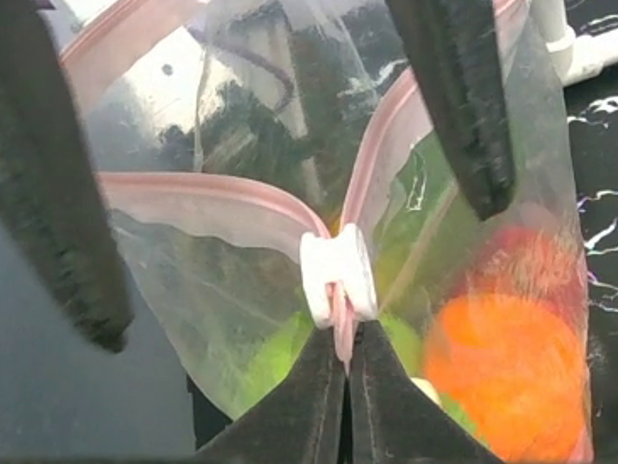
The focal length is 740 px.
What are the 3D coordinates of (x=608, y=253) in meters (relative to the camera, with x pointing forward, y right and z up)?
(0.477, 0.200, -0.014)

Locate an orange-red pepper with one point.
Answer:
[503,351]

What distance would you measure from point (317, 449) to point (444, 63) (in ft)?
0.162

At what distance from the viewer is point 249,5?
8.51 inches

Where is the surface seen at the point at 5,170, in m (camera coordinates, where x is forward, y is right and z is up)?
(0.094, -0.038, 0.008)

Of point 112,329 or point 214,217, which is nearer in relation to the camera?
point 112,329

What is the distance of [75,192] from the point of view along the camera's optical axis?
108mm

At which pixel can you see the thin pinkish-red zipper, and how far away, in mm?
(200, 195), 144 mm

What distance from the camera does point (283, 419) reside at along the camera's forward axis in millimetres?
93

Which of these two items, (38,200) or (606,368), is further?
(606,368)

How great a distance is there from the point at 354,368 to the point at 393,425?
0.082 ft

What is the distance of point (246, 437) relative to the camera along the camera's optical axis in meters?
0.087

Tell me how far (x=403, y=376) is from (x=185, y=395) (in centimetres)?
43.6

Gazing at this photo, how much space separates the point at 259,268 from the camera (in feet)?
0.490

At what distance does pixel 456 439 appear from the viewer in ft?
0.283

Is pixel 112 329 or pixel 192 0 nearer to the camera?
pixel 112 329

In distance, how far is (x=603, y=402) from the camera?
16.46 inches

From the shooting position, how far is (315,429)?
0.294ft

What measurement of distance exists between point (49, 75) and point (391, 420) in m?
0.076
